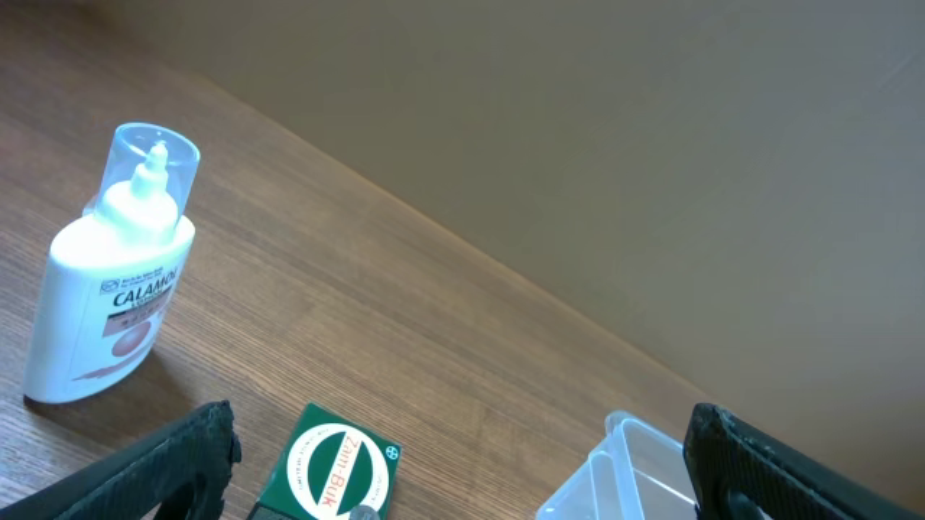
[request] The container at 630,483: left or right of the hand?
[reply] Hmm, right.
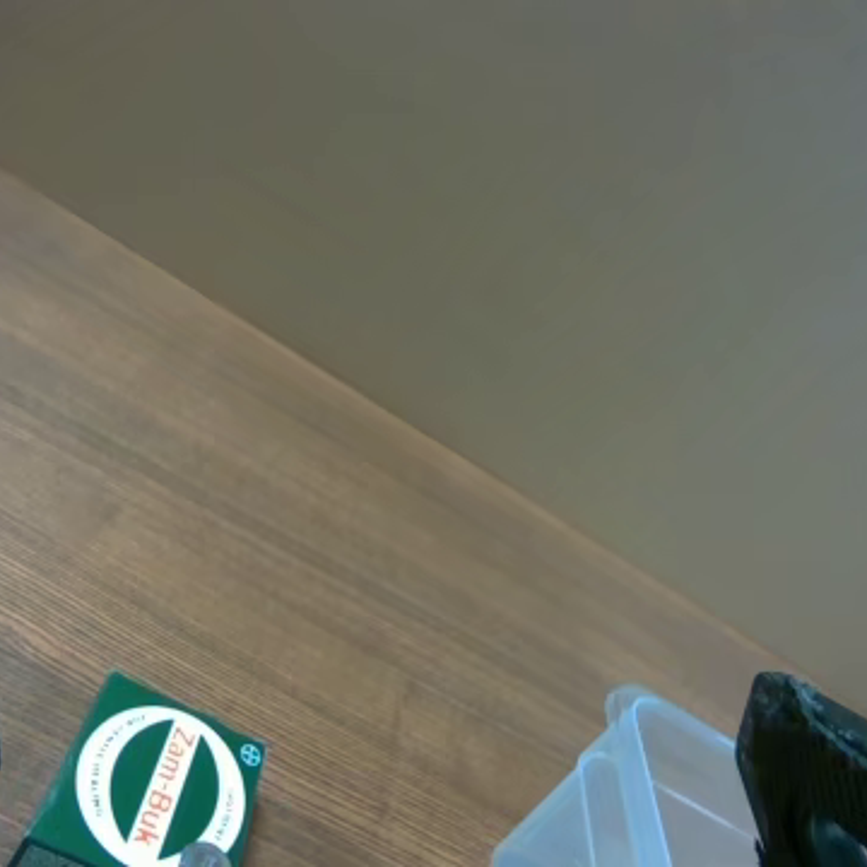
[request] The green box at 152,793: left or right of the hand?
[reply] Hmm, left.
